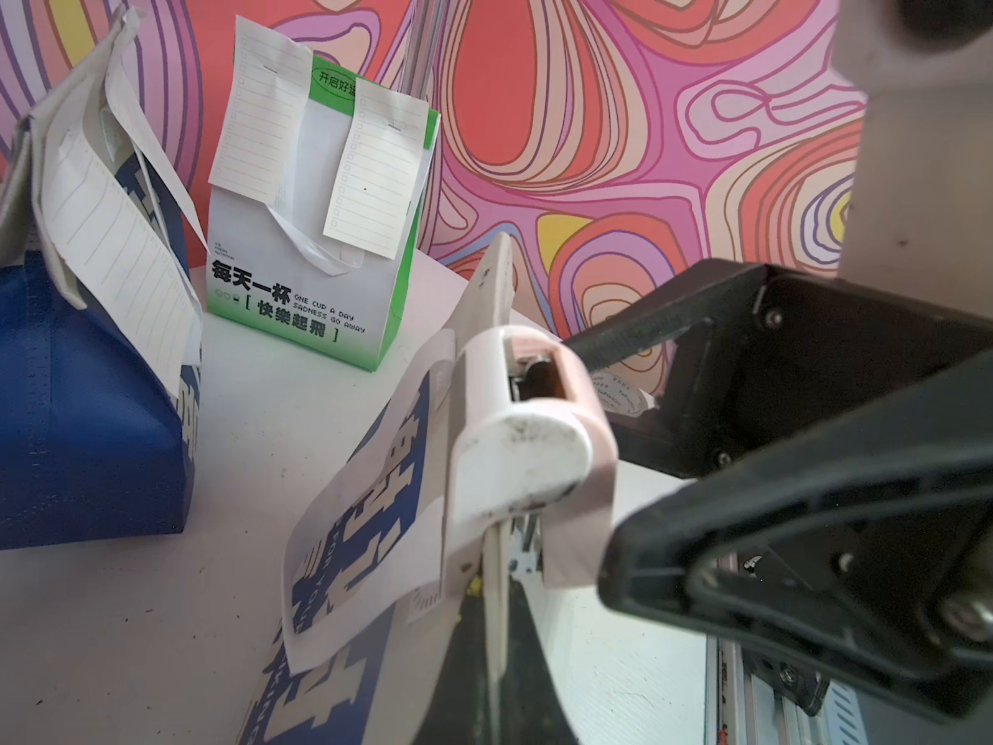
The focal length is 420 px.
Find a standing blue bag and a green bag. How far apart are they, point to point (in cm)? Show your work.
Standing blue bag: pixel (35, 421), depth: about 21.3 cm
Green bag: pixel (309, 272), depth: about 44.2 cm
Difference across the image: about 12.8 cm
Depth difference = 44.2 - 21.3 = 22.9 cm
Straight-line distance = sqrt(difference across the image^2 + depth difference^2) = sqrt(12.8^2 + 22.9^2) = 26.2 cm
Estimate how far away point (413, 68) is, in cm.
71.0
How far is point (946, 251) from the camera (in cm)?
9.5
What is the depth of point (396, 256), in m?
0.427
